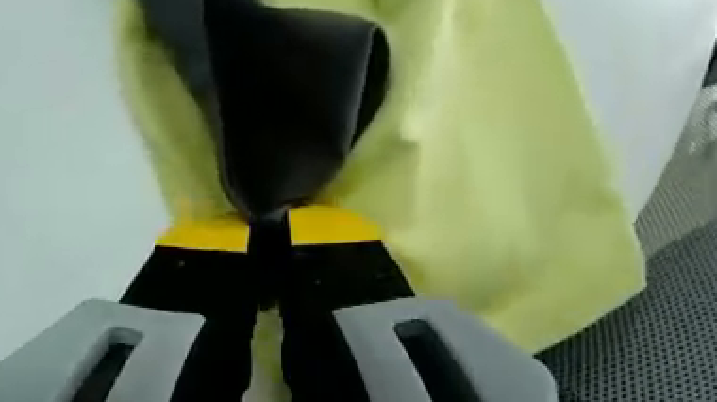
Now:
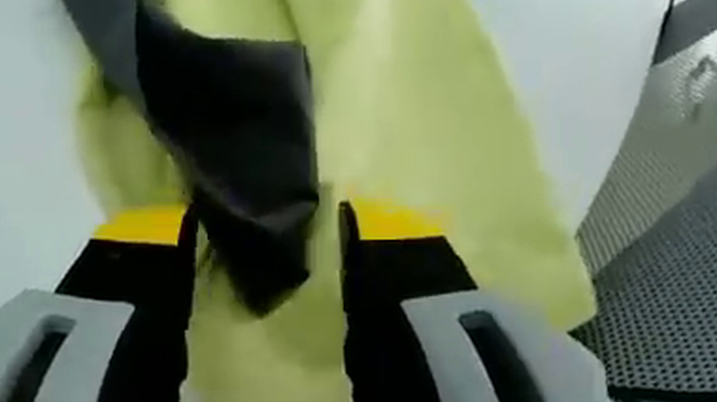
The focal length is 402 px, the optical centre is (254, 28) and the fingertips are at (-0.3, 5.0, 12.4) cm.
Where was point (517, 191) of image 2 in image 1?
[579, 171]
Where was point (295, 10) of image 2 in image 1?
out of view
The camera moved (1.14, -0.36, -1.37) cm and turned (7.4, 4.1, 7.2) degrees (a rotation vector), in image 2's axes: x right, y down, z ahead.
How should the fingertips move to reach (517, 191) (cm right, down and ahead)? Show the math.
Same point in image 1: (579, 171)
Lens distortion: too large to triangulate
Depth ≈ 13.6 cm
Right of the camera ≈ 11.4 cm
Down from the camera ≈ 7.1 cm
Offset = (right, down, depth) − fingertips = (11.4, 7.1, 13.6) − (-0.3, 5.0, 12.4) = (11.7, 2.1, 1.2) cm
If I closed now, would that point be between the fingertips? no
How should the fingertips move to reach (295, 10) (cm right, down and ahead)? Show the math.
Same point in image 1: out of view, so can't triangulate
Depth ≈ 20.1 cm
Right of the camera = (x − centre x) × depth ÷ focal length = (295 − 254) × 20.1 ÷ 402 = 2.1 cm
Down from the camera = (y − centre y) × depth ÷ focal length = (10 − 28) × 20.1 ÷ 402 = -0.9 cm
Offset = (right, down, depth) − fingertips = (2.1, -0.9, 20.1) − (-0.3, 5.0, 12.4) = (2.4, -5.9, 7.7) cm
If I closed now, would that point be between the fingertips? no
